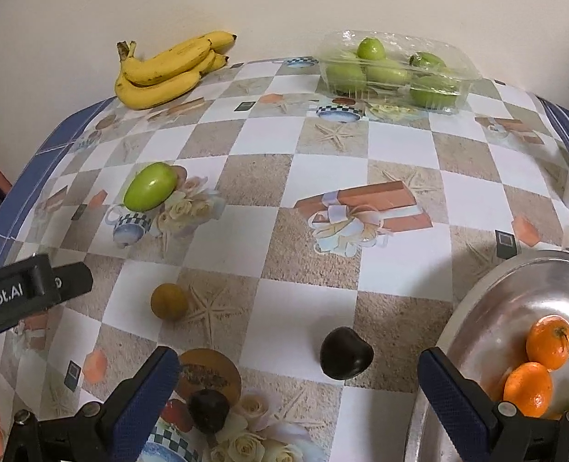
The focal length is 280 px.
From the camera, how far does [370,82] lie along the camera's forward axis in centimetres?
27.6

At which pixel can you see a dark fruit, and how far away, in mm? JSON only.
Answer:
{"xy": [346, 352], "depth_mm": 135}

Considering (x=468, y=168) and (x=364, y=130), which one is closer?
(x=468, y=168)

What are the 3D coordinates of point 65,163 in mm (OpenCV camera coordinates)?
(-390, -136, 383)

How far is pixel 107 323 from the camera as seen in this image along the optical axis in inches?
7.62

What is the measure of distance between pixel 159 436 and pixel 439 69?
1.555 feet

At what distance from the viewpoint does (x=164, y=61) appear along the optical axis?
14.10 inches

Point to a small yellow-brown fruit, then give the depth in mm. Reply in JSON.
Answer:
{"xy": [169, 302], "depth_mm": 174}

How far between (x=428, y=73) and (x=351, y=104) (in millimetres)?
96

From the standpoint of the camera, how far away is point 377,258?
0.185 meters

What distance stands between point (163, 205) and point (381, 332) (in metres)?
0.219

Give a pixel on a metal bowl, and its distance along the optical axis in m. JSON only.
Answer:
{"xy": [486, 302], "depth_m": 0.131}

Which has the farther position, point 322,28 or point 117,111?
point 117,111

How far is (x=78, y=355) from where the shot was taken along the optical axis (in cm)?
18.0

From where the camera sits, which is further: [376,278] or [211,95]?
[211,95]

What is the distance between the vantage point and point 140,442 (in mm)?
60

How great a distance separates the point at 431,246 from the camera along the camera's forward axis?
18.2 cm

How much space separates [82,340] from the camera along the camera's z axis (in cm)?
18.8

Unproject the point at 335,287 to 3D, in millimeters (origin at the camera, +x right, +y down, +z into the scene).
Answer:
(33, 37, 179)

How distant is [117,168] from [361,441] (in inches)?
14.94
